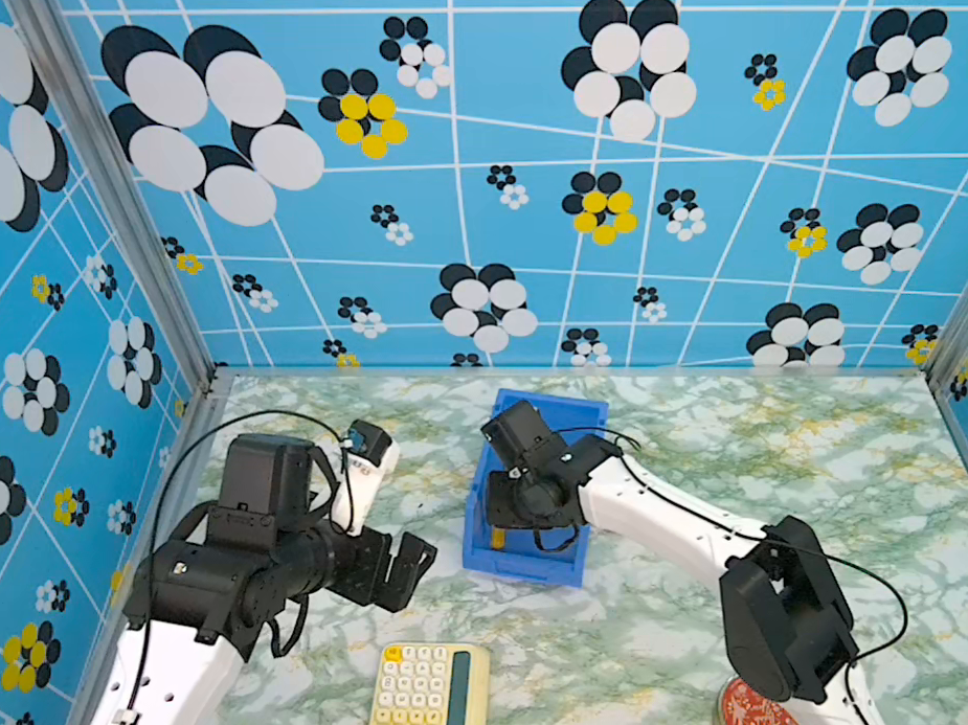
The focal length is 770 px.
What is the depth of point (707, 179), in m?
1.013
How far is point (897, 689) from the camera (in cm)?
89.8
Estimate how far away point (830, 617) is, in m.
0.626
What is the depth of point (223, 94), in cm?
92.7
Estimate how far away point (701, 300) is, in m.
1.165
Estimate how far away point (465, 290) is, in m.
1.158
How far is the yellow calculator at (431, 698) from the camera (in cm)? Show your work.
Opposite edges: (372, 698), (490, 698)
True size ~ 13.4 cm
Size in pixels = 490 - 372 = 118 px
Distance = focal length * true size / size in pixels = 770 * 13.4 / 118 = 87.4 cm
